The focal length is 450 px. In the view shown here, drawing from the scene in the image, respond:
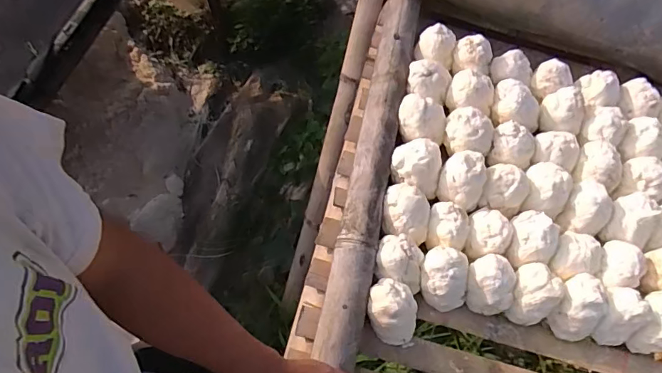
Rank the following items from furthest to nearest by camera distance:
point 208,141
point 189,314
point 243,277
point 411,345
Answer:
point 208,141, point 243,277, point 411,345, point 189,314

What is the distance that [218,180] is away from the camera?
1.478 m

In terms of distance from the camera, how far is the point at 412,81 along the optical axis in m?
0.711

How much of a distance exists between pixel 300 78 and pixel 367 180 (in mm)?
1043

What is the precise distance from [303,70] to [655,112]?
3.573 feet

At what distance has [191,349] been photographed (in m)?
0.472

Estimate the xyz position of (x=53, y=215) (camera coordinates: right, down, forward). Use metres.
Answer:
(-0.192, 0.020, 0.309)

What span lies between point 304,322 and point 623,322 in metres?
0.445

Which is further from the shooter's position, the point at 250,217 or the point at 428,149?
the point at 250,217

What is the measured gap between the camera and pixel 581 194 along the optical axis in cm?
66.2

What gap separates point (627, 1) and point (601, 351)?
1.778 feet

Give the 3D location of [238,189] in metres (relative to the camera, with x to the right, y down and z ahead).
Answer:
(-0.296, 0.010, 1.436)

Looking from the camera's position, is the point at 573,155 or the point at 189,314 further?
the point at 573,155

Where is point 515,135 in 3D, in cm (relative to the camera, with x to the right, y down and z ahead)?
(28.0, -7.7, 68.0)

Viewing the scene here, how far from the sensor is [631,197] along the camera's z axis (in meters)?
0.673

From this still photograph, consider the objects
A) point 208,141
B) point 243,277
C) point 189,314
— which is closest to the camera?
point 189,314

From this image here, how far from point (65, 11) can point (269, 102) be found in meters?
0.750

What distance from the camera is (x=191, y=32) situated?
1567 millimetres

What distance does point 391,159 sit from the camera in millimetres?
669

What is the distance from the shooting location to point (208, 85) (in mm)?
1557

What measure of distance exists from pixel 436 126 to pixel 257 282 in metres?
0.845

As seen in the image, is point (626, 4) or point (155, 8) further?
point (155, 8)

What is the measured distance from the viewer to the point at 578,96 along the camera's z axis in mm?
707
